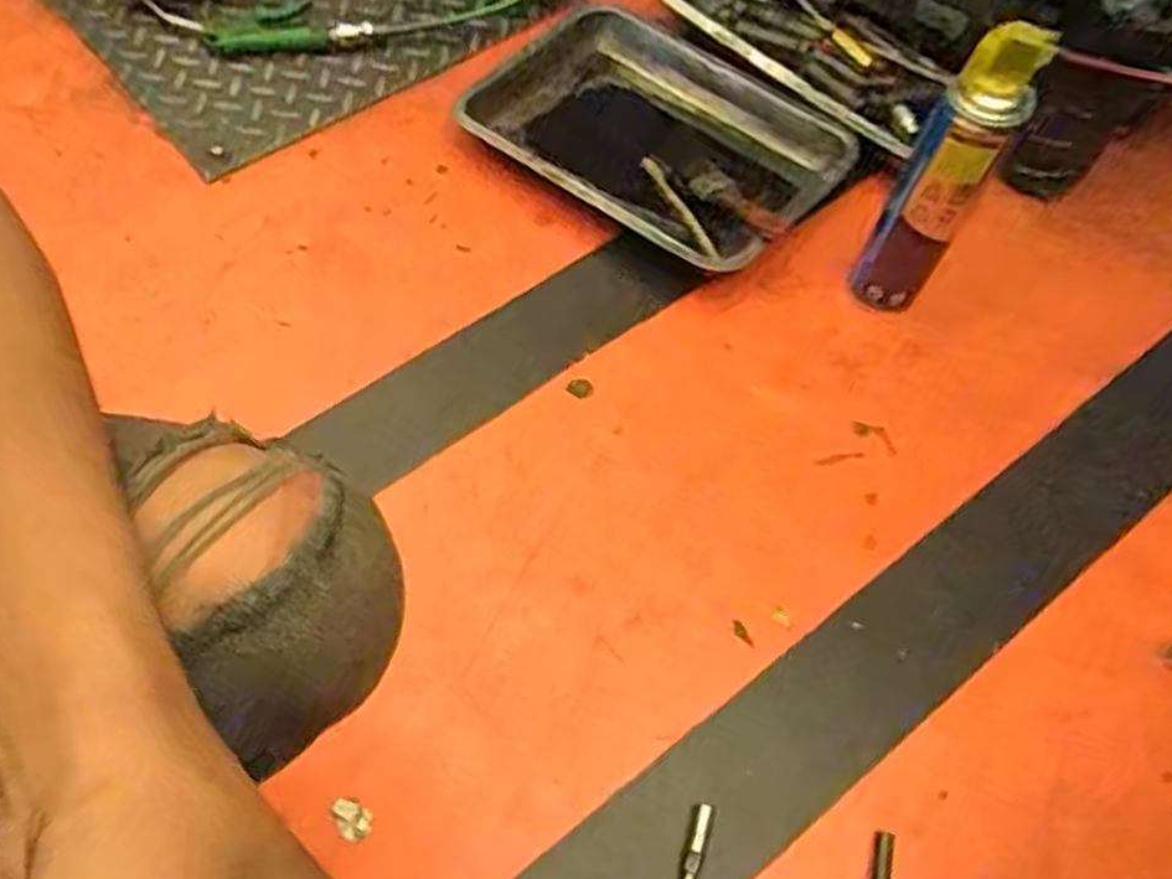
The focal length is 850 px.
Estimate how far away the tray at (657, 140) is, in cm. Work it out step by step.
Endpoints: (514, 53), (805, 217)
Physical size ≈ 34.3 cm
Size in the image = √((805 − 514)² + (217 − 53)²) = 334 px
Distance from the camera = focal length × physical size ÷ size in the image = 850 × 34.3 ÷ 334 = 87.3 cm
